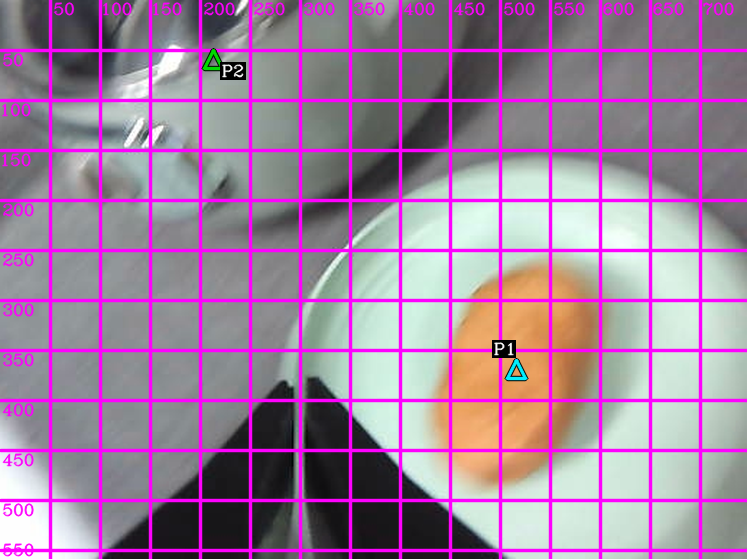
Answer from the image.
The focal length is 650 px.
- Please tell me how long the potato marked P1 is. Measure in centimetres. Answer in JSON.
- {"value_cm": 9.9}
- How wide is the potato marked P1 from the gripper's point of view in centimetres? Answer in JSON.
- {"value_cm": 5.8}
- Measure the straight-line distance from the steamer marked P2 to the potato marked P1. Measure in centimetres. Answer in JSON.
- {"value_cm": 17.0}
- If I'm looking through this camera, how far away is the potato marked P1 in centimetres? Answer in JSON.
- {"value_cm": 24.6}
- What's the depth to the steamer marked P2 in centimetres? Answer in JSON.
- {"value_cm": 26.6}
